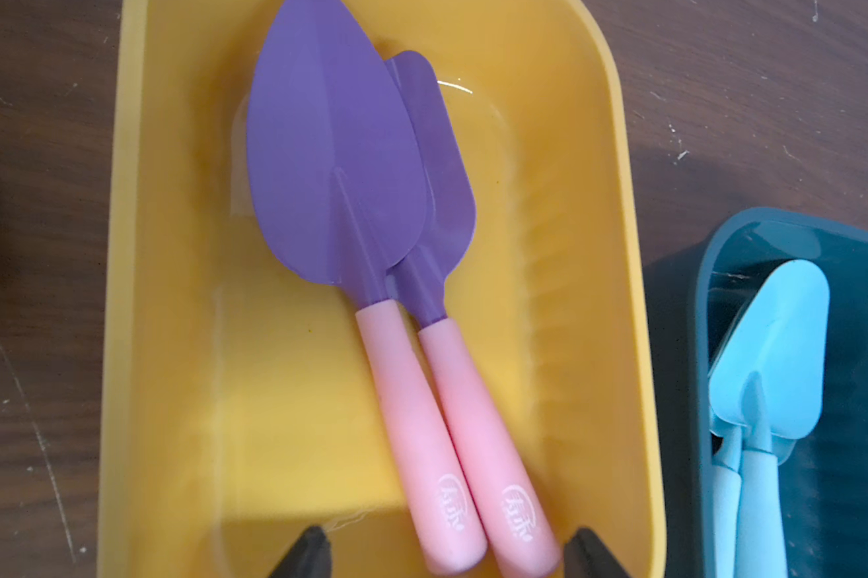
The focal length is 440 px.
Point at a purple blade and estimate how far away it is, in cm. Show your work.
Position in the image: (339, 191)
Edges: (247, 161), (412, 126)
Size in pixels = sqrt((412 - 247)^2 + (161 - 126)^2) = 169 px
Actual size ≈ 6.3 cm
Distance from the camera = focal length * actual size / size in pixels = 440 * 6.3 / 169 = 16.4 cm
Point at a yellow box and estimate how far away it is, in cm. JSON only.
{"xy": [246, 452], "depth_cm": 17.1}
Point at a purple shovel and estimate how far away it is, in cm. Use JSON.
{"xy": [519, 534], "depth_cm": 15.6}
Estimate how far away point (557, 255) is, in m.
0.20
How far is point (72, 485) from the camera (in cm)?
15.4
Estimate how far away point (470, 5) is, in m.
0.18
